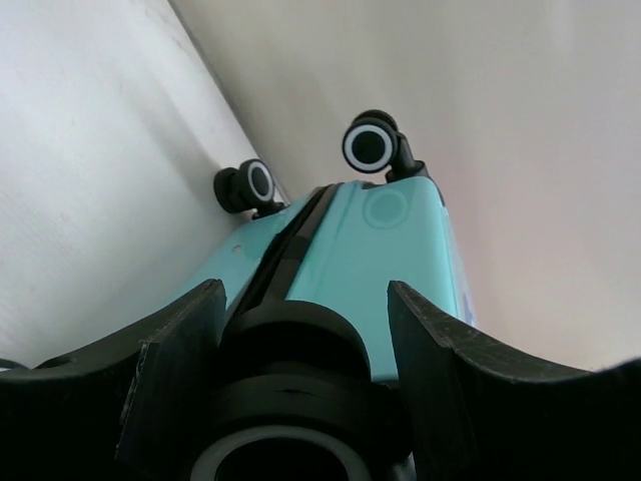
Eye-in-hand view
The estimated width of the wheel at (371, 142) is 5 centimetres.
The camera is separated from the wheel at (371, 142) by 37 centimetres.
